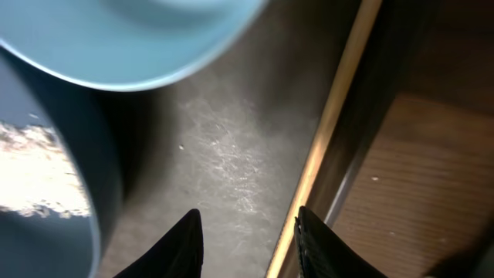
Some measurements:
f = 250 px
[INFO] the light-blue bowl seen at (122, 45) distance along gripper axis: 0.029 m
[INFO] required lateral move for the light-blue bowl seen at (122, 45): Left
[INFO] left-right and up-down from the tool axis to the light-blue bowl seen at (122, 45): Left: 0.047 m, up: 0.063 m
